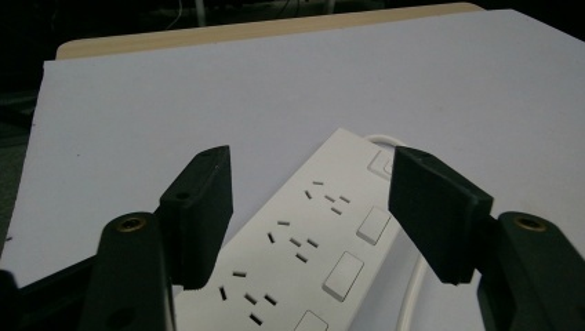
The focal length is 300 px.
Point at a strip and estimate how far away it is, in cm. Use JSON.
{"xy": [311, 254], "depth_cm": 18.9}
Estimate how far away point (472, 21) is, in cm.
53.5
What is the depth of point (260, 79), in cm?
36.1
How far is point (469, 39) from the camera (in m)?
0.482
